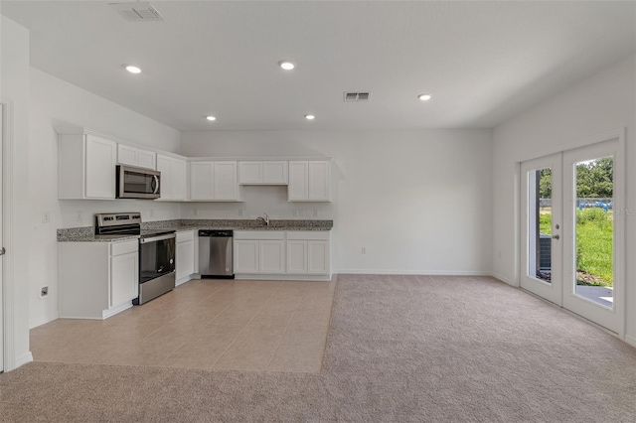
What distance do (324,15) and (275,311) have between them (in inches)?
125

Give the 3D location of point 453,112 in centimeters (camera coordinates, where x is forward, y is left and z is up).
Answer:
(481, -209, 153)

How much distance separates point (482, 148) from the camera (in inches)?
228

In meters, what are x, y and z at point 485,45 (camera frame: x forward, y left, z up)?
(2.77, -1.49, 1.48)

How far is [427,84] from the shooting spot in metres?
3.71

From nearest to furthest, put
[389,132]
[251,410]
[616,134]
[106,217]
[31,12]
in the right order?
[251,410] < [31,12] < [616,134] < [106,217] < [389,132]

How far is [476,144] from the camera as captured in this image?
19.1ft

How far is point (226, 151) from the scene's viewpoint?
20.2 feet

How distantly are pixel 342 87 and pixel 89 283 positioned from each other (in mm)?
3762

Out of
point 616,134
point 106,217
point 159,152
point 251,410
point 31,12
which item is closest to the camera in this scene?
point 251,410

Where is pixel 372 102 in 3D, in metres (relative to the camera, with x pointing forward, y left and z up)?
(4.35, -0.76, 1.52)

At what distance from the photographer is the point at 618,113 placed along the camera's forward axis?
10.1 ft

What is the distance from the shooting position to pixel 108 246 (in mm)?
3605

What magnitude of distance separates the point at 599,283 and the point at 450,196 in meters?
2.71

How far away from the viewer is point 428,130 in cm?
587

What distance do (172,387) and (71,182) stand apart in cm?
276

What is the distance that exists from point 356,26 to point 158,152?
3.75m

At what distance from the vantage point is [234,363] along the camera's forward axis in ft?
8.41

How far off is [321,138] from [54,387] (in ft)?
16.5

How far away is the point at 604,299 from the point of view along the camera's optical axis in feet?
11.0

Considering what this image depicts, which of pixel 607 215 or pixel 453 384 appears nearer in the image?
pixel 453 384

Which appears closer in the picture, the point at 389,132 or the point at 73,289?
the point at 73,289

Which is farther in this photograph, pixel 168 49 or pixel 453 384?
pixel 168 49
